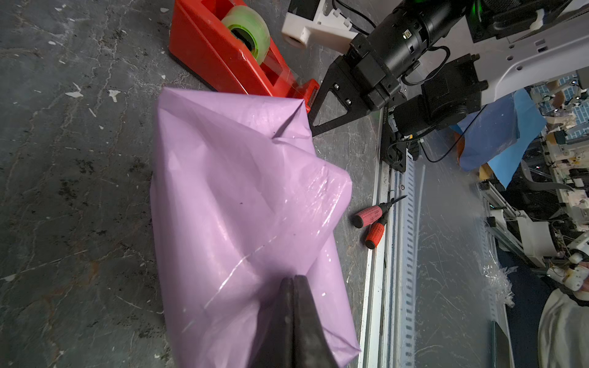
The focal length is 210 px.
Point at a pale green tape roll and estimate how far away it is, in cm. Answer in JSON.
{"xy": [244, 22], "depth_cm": 18.5}
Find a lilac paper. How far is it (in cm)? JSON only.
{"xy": [250, 202], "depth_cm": 8.7}
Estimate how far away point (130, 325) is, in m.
0.156
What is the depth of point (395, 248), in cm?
35.6
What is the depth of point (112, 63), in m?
0.187
